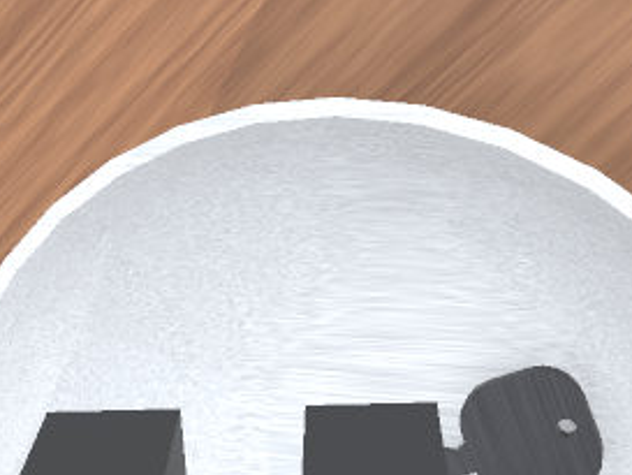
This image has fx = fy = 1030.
### I want to know how far the spot at pixel (508,418) is from the key at pixel (528,436). Report lengths in cm.
0.6 cm

### Need depth of the spot at pixel (188,72) from the camera.
Options: 121.2 cm | 23.0 cm | 69.6 cm | 40.0 cm
23.0 cm

### camera to the key at pixel (528,436) distance pls
Options: 49.5 cm | 32.3 cm | 21.1 cm
21.1 cm

### Find the distance between the bowl at pixel (427,304) and the camera.
Options: 21.7 cm | 11.7 cm | 6.3 cm
21.7 cm

### Check if the spot at pixel (26,140) is closer to camera than the spot at pixel (605,351).
Options: Yes | No
No

### From the camera's point of view, is the spot at pixel (332,288) more than 30 cm away?
Options: Yes | No
No

